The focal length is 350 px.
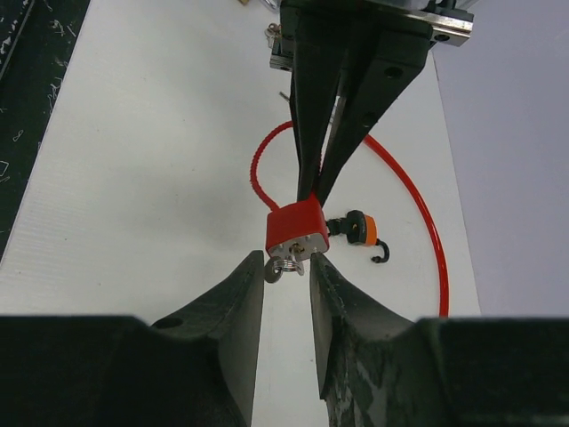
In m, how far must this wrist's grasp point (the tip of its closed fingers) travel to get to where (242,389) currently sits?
0.075

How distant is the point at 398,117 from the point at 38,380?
2.327ft

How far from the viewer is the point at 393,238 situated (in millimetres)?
540

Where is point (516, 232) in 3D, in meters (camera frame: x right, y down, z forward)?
(0.408, 0.027, 0.616)

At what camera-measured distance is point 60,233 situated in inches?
10.96

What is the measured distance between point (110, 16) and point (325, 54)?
13.26 inches

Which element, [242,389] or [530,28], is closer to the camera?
[242,389]

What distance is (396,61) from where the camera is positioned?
0.448ft

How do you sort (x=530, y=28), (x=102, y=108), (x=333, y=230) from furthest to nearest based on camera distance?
(x=530, y=28)
(x=333, y=230)
(x=102, y=108)

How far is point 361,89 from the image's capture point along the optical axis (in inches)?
6.08

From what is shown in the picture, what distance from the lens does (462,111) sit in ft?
2.507

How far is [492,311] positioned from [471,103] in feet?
1.437

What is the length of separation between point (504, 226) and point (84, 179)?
66.8 cm

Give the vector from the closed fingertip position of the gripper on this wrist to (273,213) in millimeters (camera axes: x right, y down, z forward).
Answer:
(-8, -21, 54)

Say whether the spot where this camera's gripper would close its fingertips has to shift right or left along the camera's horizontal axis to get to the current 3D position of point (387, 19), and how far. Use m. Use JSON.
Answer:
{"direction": "right", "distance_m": 0.039}

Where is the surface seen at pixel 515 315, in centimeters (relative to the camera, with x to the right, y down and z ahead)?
(38.8, 16.7, 58.7)

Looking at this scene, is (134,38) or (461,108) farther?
(461,108)

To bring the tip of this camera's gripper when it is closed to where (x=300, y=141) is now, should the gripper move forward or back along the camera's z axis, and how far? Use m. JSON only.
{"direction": "forward", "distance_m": 0.041}

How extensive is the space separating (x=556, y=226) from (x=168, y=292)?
0.609m

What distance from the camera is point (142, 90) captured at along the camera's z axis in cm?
36.0

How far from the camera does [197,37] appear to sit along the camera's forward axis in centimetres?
42.6

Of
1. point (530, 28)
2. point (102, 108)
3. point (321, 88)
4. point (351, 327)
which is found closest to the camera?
point (351, 327)

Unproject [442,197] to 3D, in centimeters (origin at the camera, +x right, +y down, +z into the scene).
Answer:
(30.1, -4.0, 67.5)

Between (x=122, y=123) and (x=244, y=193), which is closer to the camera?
(x=122, y=123)

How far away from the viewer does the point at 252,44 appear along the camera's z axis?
1.582ft

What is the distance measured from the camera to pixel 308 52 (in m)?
0.139

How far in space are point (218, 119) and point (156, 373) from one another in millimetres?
398
